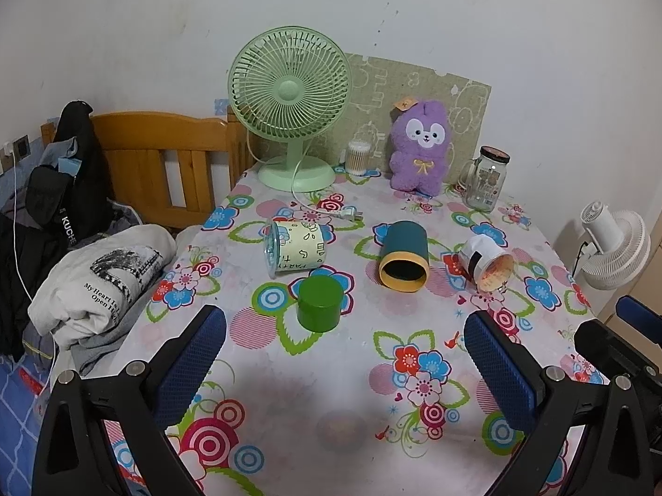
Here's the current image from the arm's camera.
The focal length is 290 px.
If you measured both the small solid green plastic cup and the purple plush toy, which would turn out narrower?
the small solid green plastic cup
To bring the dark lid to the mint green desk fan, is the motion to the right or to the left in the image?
left
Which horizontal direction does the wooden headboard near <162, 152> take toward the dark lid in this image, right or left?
right
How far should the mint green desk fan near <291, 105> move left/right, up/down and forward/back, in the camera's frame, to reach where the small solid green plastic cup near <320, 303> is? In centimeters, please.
right: 6.4 centimeters, down: 28.7 centimeters and back: 15.5 centimeters
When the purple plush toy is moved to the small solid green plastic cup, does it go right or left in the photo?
left
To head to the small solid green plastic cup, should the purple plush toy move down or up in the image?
down
